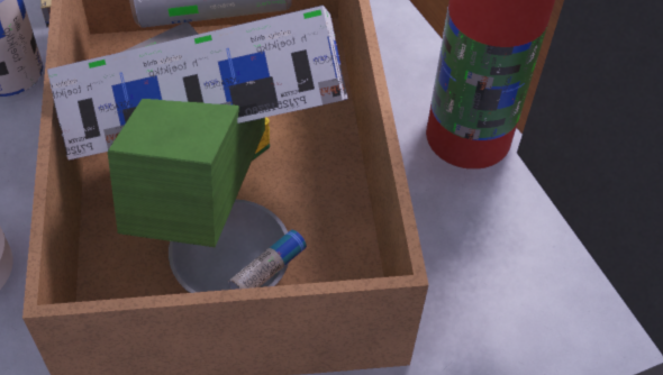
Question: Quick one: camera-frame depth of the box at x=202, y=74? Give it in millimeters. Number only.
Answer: 663

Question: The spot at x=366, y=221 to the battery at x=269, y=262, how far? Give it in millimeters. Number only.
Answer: 113

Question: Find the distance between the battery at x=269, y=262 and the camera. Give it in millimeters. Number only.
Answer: 691

